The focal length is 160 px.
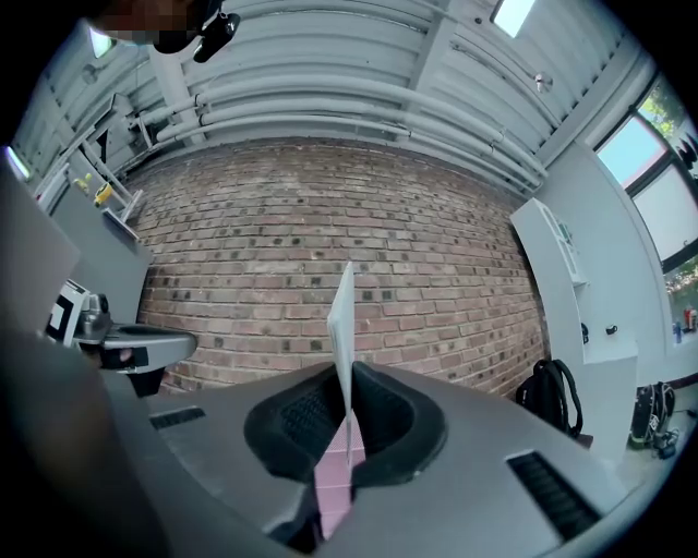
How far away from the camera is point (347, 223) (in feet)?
2.418

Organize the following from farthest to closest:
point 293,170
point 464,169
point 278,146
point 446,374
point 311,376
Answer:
point 464,169
point 278,146
point 293,170
point 446,374
point 311,376

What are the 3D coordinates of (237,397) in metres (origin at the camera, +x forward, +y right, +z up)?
(0.053, -0.049, -0.051)

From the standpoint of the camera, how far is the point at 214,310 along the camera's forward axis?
516 mm

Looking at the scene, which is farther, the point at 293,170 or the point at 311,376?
the point at 293,170

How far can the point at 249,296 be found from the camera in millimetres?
557

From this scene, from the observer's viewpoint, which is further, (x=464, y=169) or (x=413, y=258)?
(x=464, y=169)

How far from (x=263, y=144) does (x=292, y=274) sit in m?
1.083

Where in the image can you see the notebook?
[343, 323]

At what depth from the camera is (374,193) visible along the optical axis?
2.763 feet

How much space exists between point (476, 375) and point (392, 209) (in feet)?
2.990

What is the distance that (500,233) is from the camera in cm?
95.1

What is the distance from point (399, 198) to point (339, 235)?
1.472 feet

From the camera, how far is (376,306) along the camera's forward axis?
2.043 ft

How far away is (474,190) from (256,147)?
5.701 ft

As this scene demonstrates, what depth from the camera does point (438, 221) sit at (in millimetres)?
851

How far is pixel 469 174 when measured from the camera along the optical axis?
119.0 centimetres

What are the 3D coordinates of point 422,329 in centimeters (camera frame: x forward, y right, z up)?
(61.9, 28.9, -20.5)
